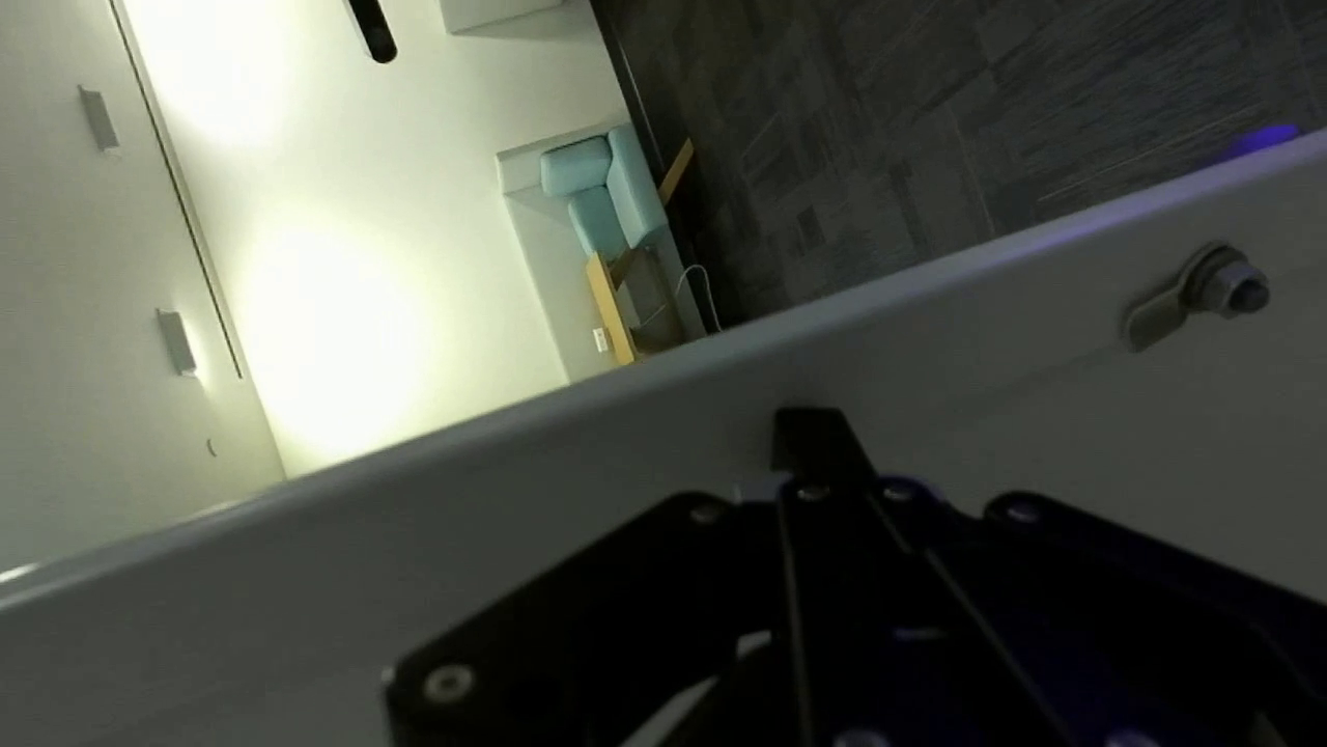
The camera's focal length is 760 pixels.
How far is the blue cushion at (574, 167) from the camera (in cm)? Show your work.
Real size ~ 33.7 cm
Edges: (541, 177), (611, 157)
Apparent size = sqrt((611 - 541)**2 + (177 - 157)**2) = 73 px
Distance from the camera = focal length * real size / apparent size = 760 * 33.7 / 73 = 350.8 cm
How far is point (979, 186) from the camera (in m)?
1.978
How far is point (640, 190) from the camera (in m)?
3.506
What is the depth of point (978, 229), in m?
2.025
